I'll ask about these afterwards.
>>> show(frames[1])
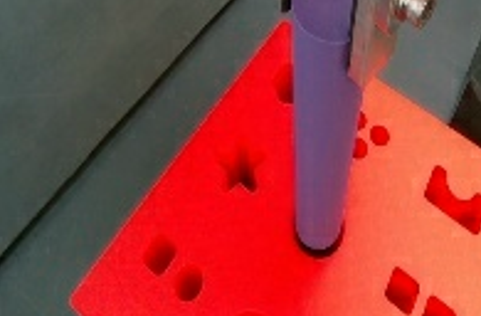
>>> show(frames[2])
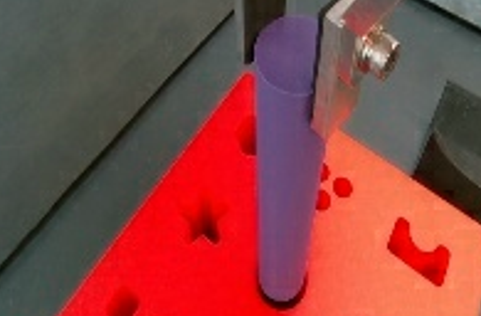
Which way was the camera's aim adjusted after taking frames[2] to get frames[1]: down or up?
Down

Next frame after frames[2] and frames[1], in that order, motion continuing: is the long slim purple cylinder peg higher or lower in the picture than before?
Higher

